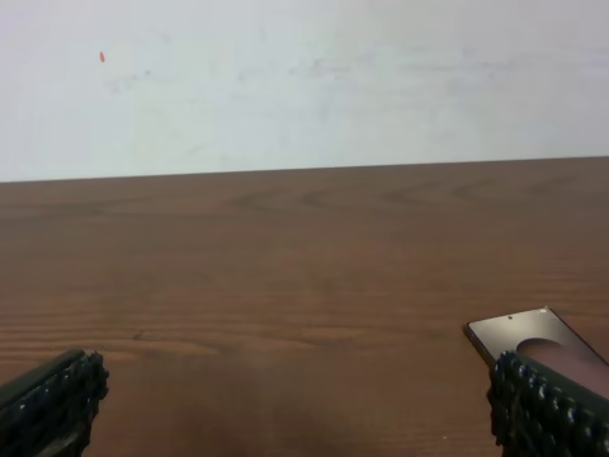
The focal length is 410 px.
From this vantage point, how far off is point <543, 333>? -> roughly 330 millimetres
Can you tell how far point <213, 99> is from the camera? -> roughly 559 millimetres
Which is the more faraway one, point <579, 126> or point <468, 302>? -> point <579, 126>
